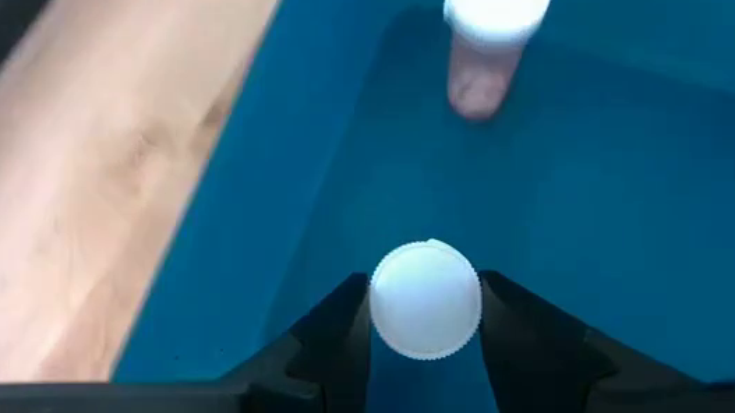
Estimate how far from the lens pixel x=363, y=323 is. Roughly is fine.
Roughly 3 in.

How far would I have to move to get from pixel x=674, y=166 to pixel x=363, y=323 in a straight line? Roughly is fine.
It's about 6 in.

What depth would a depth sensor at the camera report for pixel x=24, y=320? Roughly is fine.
That's 8 in.

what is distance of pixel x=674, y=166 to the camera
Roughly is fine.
Roughly 7 in from the viewpoint.

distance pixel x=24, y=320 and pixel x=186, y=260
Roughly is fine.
My estimate is 5 in.

